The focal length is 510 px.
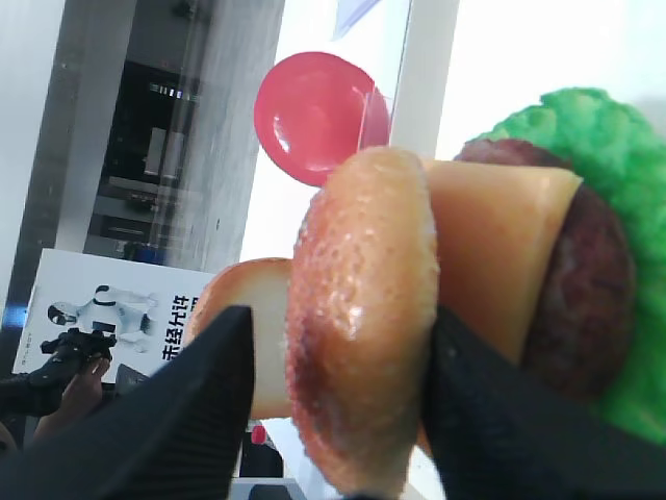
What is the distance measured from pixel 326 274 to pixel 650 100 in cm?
12.0

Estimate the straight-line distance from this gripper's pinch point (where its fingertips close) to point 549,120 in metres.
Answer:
0.099

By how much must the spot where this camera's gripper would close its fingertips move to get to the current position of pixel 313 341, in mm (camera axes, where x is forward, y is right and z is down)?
(-13, -4, -2)

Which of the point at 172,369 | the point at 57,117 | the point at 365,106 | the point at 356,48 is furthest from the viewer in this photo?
the point at 57,117

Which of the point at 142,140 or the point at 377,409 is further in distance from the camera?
the point at 142,140

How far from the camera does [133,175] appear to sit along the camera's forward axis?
6470mm

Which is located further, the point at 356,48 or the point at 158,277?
the point at 158,277

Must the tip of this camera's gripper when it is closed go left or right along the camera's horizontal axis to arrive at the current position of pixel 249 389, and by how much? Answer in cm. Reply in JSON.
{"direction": "left", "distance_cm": 1.9}

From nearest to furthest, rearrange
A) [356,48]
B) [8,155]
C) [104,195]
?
[356,48] < [8,155] < [104,195]

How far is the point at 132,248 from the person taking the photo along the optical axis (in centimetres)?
644.7

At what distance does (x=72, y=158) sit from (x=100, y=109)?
670mm

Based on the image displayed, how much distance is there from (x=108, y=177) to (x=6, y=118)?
51.93 inches

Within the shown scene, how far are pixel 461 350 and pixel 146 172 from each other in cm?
693.1

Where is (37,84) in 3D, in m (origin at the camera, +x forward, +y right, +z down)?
(5.416, -3.152, -1.569)

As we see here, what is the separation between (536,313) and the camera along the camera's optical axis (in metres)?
0.124

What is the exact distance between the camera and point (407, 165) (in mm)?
114

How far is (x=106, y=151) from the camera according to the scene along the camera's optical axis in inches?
247.26

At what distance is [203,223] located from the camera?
595.5cm

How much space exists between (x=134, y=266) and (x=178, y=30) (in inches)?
192.04

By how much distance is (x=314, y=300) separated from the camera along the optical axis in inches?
4.40

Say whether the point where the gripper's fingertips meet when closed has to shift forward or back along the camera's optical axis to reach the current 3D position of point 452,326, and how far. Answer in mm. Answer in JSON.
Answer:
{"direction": "back", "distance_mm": 18}

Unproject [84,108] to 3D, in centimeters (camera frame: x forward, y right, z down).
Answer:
(597.9, -293.4, -145.3)

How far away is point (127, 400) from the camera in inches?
3.07

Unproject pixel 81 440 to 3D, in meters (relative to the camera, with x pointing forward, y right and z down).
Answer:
(0.066, -0.033, 0.027)

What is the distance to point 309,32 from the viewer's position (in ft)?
1.849

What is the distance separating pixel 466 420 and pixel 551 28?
174 millimetres
